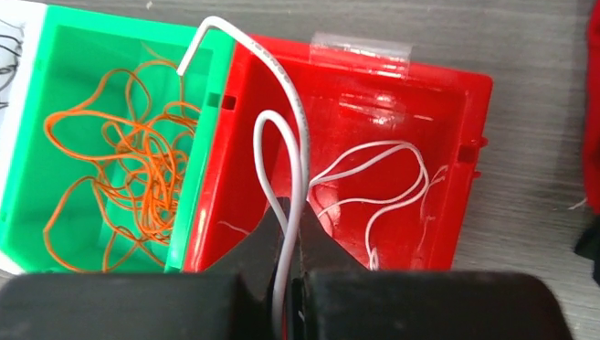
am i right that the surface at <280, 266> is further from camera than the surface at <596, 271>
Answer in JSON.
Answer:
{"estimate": false}
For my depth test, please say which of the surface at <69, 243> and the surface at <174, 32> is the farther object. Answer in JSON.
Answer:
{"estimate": "surface at <69, 243>"}
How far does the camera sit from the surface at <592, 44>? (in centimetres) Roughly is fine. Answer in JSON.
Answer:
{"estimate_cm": 22}
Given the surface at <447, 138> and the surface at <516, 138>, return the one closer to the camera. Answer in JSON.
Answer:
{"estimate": "surface at <447, 138>"}
